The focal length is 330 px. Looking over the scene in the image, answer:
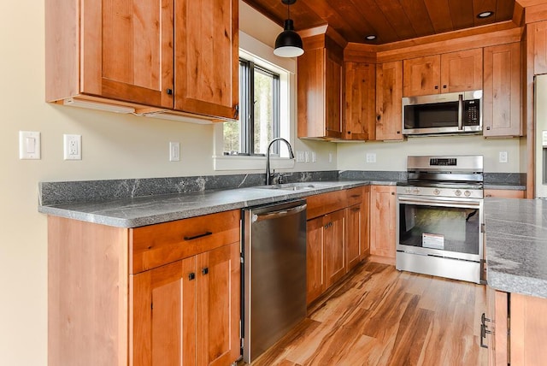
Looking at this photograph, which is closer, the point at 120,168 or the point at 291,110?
the point at 120,168

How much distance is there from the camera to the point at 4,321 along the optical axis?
4.53ft

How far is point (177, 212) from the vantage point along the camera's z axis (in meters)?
1.35

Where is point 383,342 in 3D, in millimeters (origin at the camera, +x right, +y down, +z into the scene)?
(677, 982, 2045)

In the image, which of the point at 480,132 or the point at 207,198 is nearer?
the point at 207,198

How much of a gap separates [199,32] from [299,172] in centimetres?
191

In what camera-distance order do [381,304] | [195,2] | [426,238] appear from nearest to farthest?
[195,2]
[381,304]
[426,238]

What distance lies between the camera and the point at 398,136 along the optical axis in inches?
148

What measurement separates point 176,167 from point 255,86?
127 cm

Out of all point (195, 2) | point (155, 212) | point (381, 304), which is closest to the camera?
point (155, 212)

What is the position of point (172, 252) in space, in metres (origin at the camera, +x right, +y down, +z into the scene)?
(-0.41, 0.28, 1.34)

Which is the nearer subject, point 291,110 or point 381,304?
point 381,304

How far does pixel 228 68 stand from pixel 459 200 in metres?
2.42

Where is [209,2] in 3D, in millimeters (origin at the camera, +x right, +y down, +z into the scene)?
(-355, -1009, 1853)

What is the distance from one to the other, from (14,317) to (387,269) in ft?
10.1

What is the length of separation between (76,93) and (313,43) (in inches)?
99.8

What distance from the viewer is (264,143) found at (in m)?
3.14

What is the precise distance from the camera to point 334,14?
9.91ft

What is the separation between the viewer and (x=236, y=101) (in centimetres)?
207

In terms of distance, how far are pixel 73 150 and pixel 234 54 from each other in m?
1.06

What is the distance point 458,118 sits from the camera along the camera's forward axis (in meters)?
3.37

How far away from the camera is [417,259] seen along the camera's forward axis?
10.9 feet

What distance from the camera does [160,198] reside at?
179 centimetres
